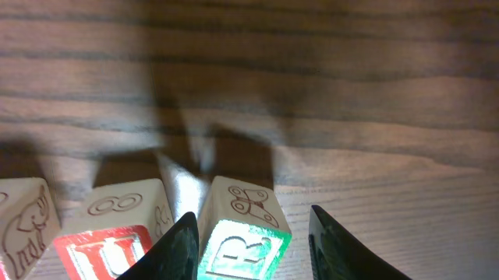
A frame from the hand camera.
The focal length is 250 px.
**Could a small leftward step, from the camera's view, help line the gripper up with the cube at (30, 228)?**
yes

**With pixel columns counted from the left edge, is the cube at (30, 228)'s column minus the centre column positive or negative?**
negative

